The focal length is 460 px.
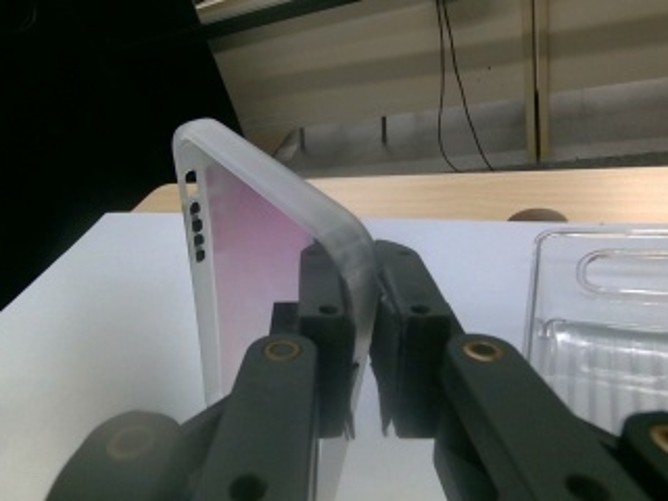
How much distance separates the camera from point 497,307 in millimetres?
314

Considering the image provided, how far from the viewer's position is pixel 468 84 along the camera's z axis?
56.00 inches

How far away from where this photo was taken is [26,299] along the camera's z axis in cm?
51.4

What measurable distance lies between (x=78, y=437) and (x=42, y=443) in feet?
0.107

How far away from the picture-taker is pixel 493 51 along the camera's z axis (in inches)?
52.67

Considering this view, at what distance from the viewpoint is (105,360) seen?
393 millimetres

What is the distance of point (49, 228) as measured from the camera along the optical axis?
43.29 inches

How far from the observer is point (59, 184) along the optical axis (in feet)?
3.727

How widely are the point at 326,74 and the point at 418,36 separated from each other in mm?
329

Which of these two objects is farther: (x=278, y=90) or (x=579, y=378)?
(x=278, y=90)

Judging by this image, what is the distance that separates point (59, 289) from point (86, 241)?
8.8cm

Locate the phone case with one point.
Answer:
(264, 259)

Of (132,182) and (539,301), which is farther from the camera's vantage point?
(132,182)

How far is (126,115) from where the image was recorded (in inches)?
53.82

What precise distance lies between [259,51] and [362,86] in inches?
14.75

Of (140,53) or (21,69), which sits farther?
(140,53)

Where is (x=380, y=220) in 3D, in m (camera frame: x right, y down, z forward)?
(0.043, -0.028, 0.426)

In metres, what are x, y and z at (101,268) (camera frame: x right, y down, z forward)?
(-0.270, 0.021, 0.514)
